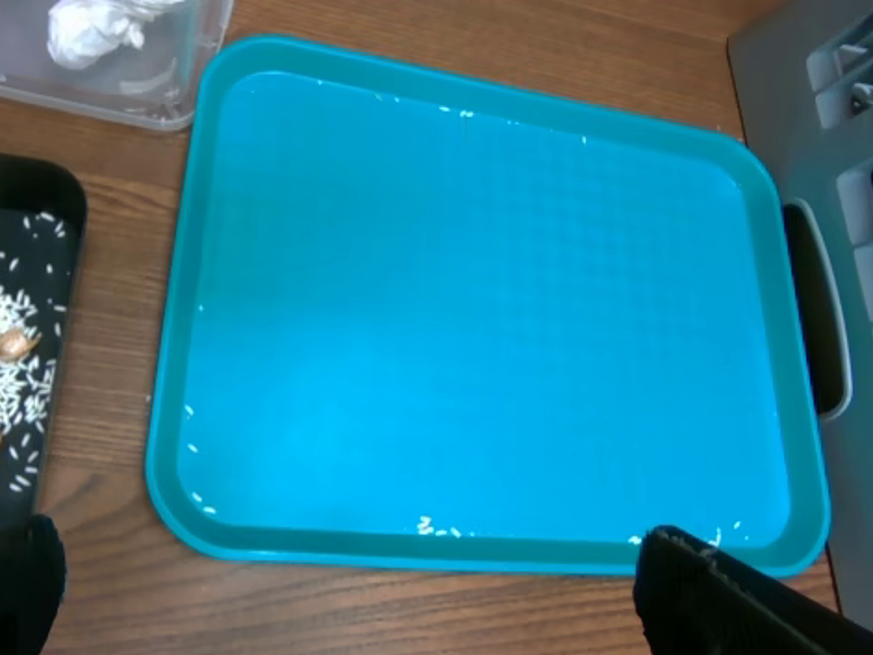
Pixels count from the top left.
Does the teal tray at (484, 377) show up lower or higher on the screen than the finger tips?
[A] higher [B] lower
A

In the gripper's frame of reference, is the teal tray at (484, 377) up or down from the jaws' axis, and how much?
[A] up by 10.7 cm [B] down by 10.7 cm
B

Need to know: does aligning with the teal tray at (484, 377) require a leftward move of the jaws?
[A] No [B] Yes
A

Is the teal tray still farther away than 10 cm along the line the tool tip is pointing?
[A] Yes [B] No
A

